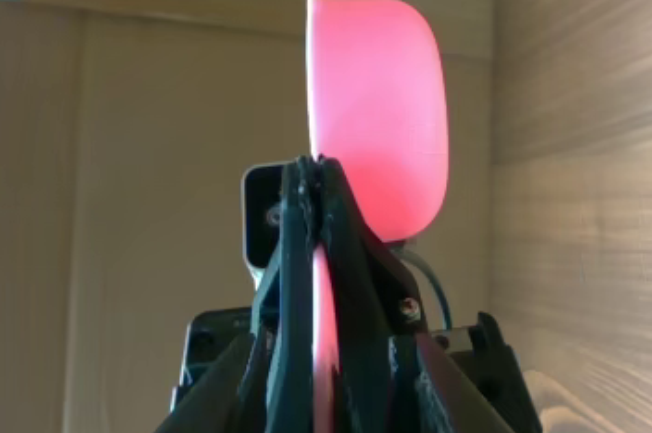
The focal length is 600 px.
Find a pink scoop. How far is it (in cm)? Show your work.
Position in the image: (373, 60)
Edges: (310, 117), (445, 117)
Apparent span = 445 - 310 = 135 px
Physical span ≈ 3.3 cm
Depth = focal length × physical span / apparent span = 600 × 3.3 / 135 = 14.7 cm
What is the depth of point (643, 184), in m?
0.601
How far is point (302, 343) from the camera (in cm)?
10.9
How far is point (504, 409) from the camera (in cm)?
16.3
